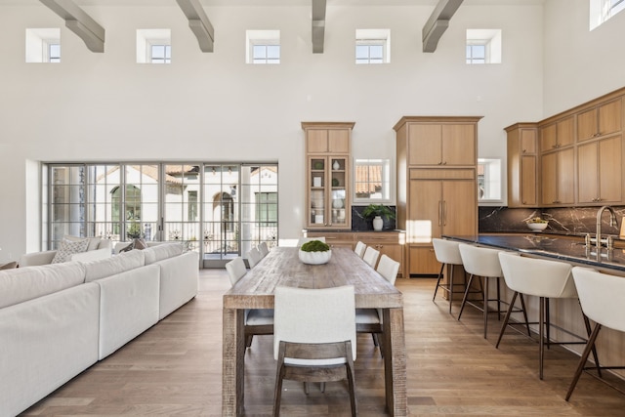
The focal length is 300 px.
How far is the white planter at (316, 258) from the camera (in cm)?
249.4
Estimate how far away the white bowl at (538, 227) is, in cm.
531.6
